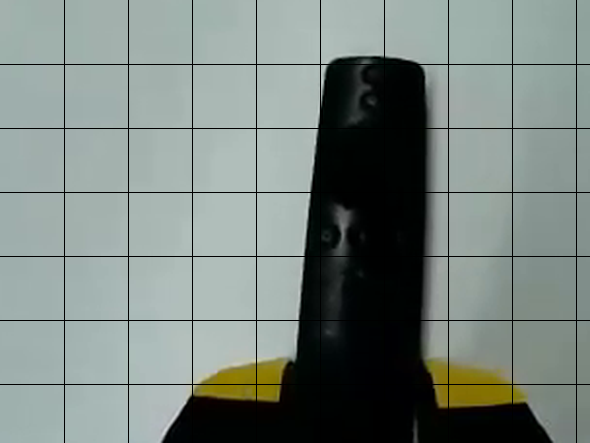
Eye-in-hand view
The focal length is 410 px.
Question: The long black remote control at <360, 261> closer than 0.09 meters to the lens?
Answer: No

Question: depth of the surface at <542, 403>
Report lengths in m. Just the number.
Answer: 0.117

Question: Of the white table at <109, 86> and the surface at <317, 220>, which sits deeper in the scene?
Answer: white table at <109, 86>

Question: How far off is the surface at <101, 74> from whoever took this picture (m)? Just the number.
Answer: 0.184

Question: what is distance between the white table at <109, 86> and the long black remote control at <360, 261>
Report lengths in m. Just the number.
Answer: 0.149

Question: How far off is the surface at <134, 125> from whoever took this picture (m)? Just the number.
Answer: 0.172

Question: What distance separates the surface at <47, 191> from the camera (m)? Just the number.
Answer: 0.175

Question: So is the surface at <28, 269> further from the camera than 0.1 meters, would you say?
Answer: Yes

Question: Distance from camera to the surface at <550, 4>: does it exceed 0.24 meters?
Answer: No

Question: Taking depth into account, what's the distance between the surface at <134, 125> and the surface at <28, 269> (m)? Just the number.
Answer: 0.089

